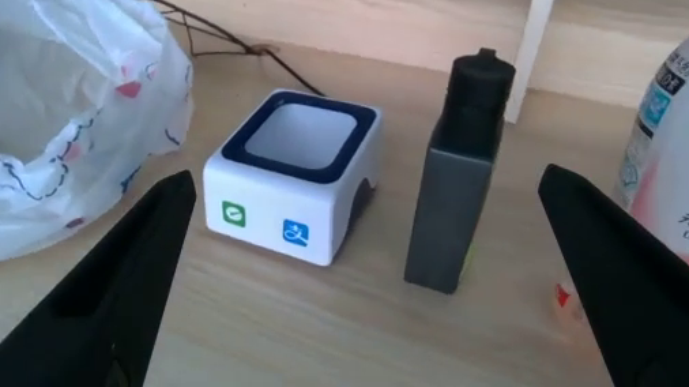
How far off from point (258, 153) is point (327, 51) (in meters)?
0.369

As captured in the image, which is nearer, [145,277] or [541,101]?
[145,277]

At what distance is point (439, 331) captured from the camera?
264mm

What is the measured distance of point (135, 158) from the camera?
32.1 cm

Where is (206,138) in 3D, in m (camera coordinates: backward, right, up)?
(-0.427, -0.133, 0.053)

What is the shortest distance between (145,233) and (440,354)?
205 millimetres

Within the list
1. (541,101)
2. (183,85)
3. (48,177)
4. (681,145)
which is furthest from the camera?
(541,101)

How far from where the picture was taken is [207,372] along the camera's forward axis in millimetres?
241

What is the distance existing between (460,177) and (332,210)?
7.9 centimetres

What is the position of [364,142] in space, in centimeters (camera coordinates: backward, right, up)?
(-30.3, 1.3, 3.4)

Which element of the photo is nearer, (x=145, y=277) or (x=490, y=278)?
(x=145, y=277)

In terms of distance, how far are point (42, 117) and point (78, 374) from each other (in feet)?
1.526

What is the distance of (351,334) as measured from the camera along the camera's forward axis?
261 mm

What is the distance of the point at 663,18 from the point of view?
1.435 feet

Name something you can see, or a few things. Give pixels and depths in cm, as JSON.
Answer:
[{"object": "scanner", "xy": [292, 195], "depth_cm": 26.9}]

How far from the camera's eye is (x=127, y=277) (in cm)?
8.2

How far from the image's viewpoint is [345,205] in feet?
0.950

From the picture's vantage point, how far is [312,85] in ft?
1.763
